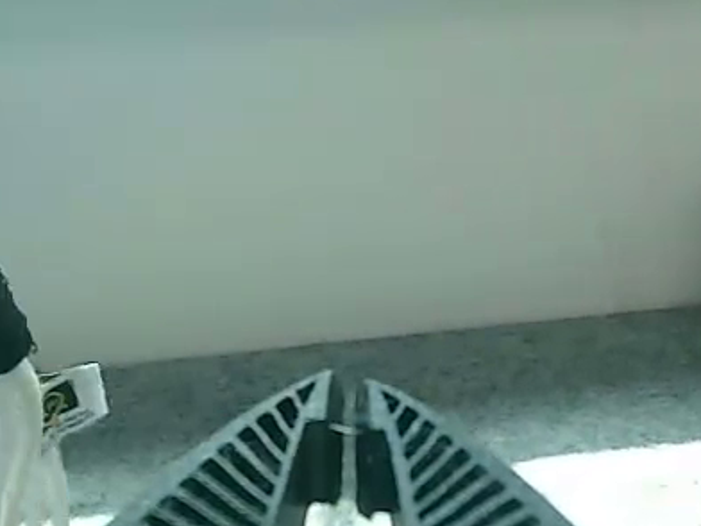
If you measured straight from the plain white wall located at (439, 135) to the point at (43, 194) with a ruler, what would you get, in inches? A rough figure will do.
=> around 9 inches
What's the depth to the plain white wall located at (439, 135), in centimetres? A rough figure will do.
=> around 49 centimetres
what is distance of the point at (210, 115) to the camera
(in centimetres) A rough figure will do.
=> around 47 centimetres
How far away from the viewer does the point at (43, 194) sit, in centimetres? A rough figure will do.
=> around 49 centimetres
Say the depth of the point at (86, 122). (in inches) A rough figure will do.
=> around 18 inches
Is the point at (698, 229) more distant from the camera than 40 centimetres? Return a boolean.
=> true
